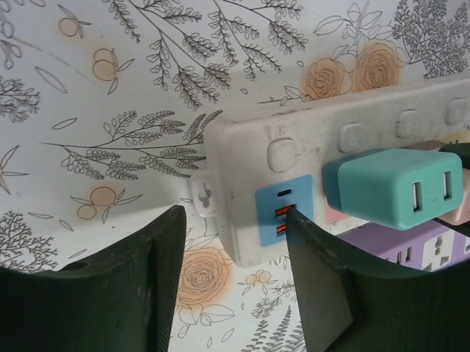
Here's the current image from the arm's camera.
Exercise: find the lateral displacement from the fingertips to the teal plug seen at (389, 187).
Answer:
6.2 centimeters to the right.
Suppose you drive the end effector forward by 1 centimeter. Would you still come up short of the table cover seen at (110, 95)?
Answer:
Yep.
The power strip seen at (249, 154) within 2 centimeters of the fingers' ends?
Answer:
Nope.
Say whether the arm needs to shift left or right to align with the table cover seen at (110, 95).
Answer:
Left.
